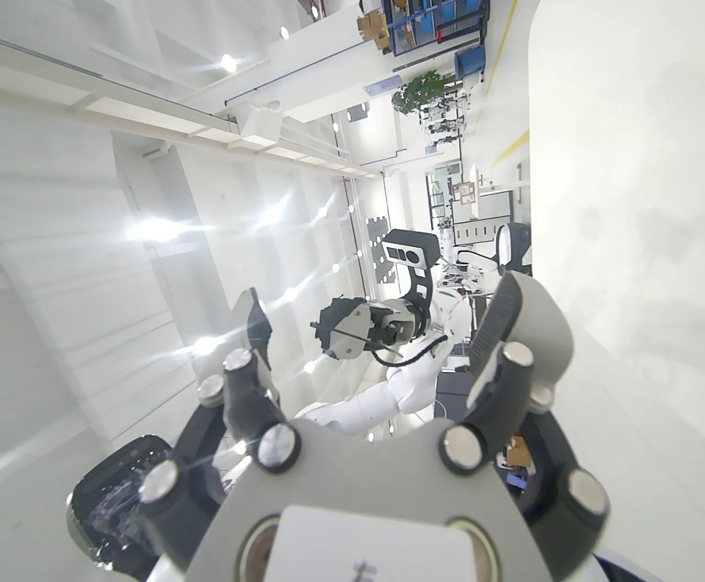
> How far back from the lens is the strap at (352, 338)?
It's roughly 254 mm from the lens.
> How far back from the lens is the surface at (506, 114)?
It's roughly 3224 mm from the lens.
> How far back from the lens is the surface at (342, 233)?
It's roughly 7708 mm from the lens.
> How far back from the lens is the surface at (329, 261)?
It's roughly 7042 mm from the lens.
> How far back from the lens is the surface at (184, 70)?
It's roughly 4198 mm from the lens.
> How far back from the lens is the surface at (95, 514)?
It's roughly 437 mm from the lens.
